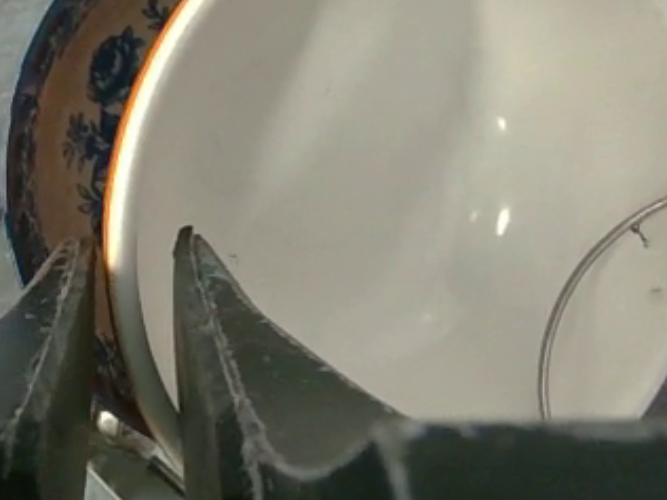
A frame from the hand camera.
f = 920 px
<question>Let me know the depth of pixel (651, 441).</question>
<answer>About 3.8 centimeters.</answer>
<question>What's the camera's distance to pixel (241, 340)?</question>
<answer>About 9.9 centimeters.</answer>
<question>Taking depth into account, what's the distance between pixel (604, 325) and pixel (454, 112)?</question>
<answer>About 4.8 centimeters.</answer>
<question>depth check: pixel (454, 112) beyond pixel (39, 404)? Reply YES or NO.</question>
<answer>YES.</answer>
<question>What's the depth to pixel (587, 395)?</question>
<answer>About 18.4 centimeters.</answer>
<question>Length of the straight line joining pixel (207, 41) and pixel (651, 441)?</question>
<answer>About 10.7 centimeters.</answer>
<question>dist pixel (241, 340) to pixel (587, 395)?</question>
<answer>About 10.3 centimeters.</answer>
